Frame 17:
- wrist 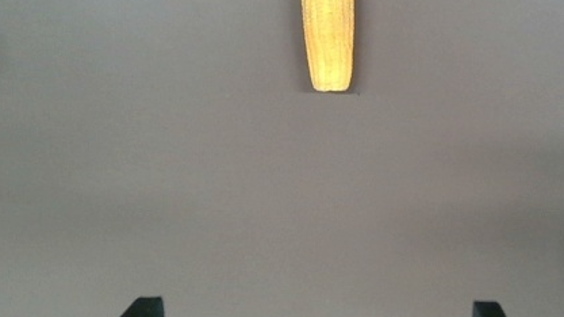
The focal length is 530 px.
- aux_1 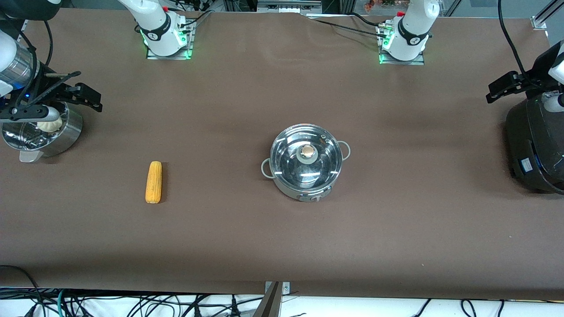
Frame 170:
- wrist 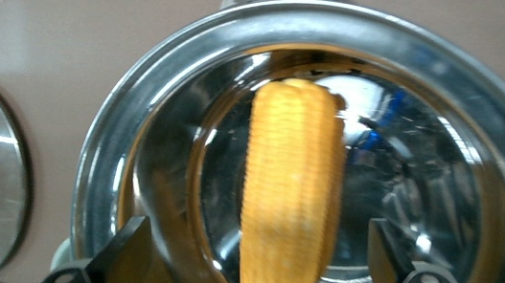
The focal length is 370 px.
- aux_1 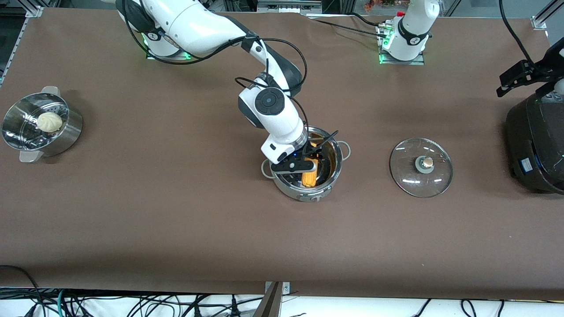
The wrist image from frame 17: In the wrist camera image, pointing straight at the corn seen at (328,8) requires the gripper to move up.
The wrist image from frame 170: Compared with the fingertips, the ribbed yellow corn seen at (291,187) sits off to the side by 1.3 centimeters right.
